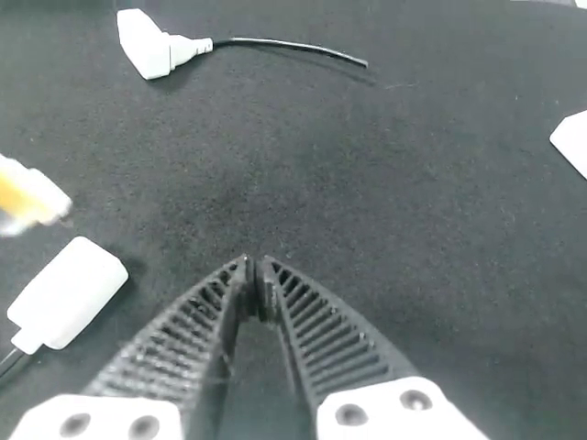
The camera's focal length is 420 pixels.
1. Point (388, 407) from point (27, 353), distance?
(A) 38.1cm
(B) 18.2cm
B
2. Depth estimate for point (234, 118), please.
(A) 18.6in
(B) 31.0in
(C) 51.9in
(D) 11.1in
D
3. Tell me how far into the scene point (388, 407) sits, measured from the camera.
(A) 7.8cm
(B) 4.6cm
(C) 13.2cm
A
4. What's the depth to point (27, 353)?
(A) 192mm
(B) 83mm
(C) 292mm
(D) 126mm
A
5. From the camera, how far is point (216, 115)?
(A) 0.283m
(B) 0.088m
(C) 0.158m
A
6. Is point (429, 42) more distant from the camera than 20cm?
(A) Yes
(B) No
A
